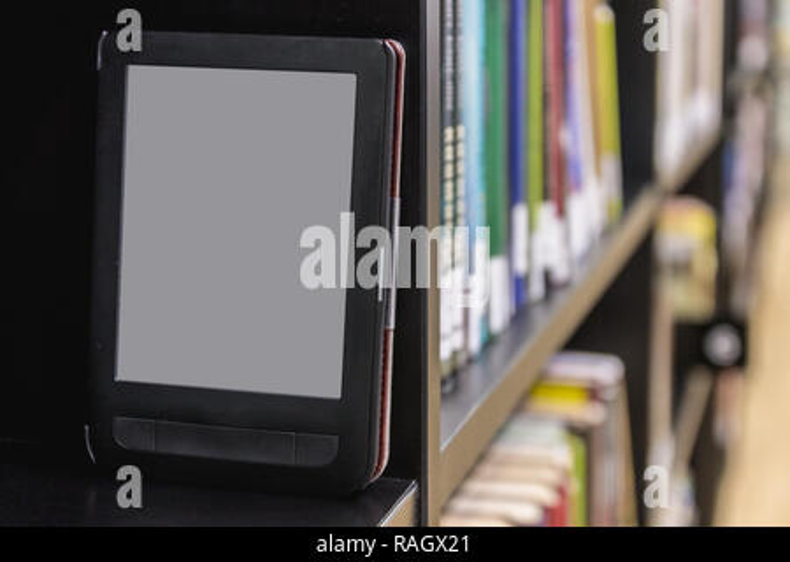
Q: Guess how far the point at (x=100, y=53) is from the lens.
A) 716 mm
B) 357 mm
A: A
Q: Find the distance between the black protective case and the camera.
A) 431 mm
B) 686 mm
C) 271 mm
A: B
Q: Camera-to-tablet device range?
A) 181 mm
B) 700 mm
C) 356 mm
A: B
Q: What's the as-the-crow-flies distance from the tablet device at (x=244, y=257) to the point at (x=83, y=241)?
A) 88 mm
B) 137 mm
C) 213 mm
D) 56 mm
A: A
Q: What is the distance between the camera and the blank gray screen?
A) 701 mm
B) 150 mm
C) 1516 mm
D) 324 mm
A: A
